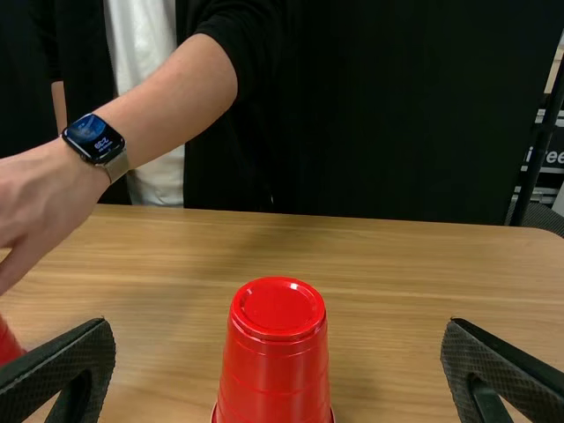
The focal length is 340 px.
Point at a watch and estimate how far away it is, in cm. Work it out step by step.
Location: (99, 144)
Edges: (85, 161), (116, 130)
Span in pixels = sqrt((116 - 85)**2 + (161 - 130)**2) = 44 px
Actual span ~ 4.0 cm
Distance = focal length * actual span / span in pixels = 340 * 4.0 / 44 = 30.9 cm
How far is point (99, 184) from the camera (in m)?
0.301
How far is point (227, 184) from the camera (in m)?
0.650
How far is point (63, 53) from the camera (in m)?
0.543
